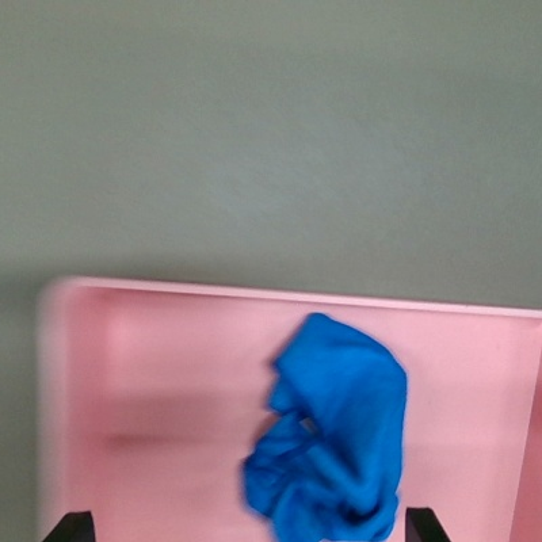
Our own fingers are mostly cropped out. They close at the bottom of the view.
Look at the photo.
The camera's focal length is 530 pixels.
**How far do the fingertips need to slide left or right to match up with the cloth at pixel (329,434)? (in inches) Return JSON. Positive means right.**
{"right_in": 1.6}

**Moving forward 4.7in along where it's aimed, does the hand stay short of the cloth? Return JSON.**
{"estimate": true}

